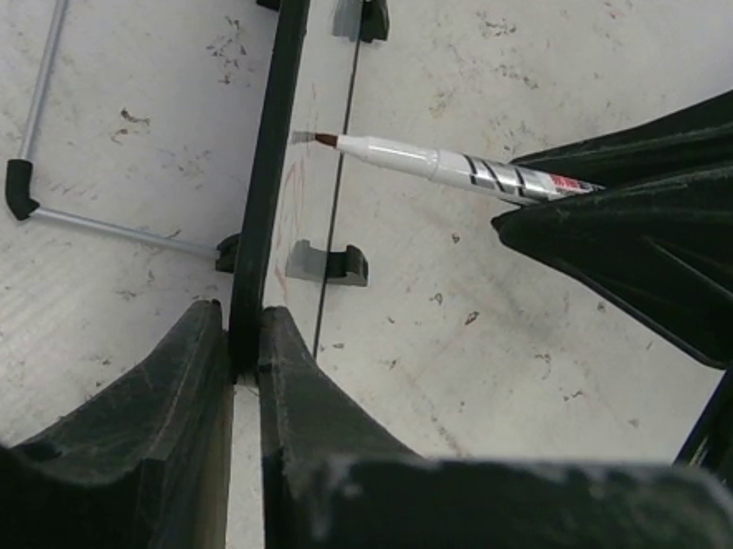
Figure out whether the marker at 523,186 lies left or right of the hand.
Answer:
The answer is right.
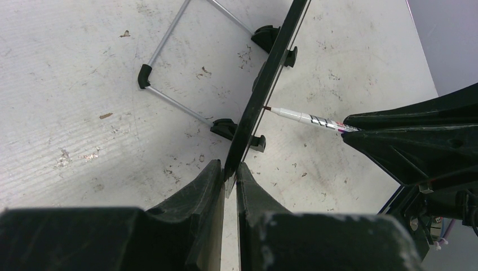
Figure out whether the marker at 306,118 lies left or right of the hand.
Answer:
The answer is right.
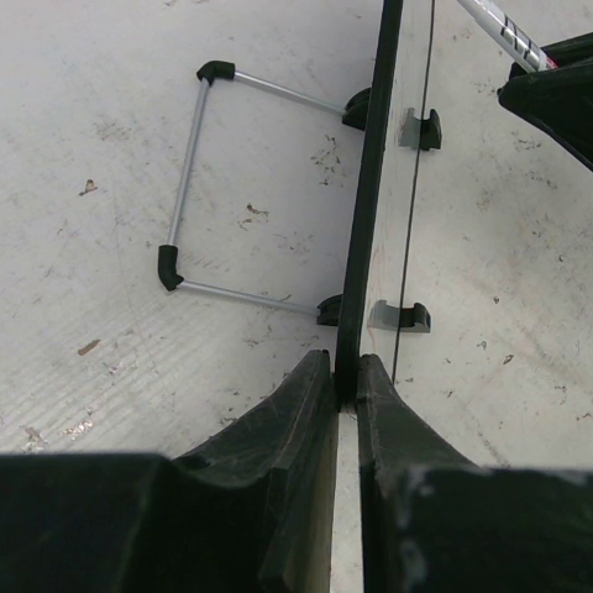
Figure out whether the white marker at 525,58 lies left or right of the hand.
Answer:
The answer is right.
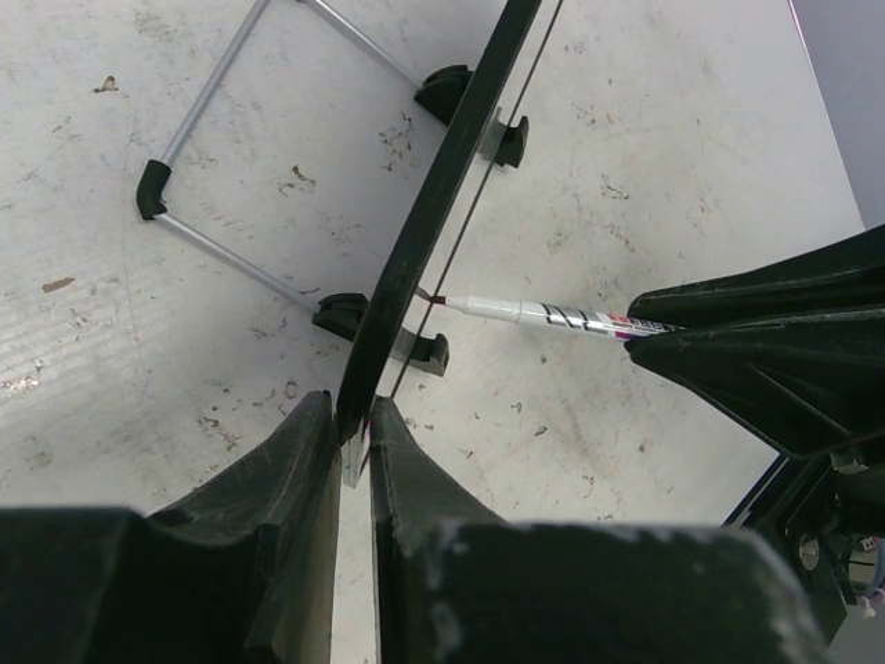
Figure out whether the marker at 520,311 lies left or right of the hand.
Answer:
The answer is right.
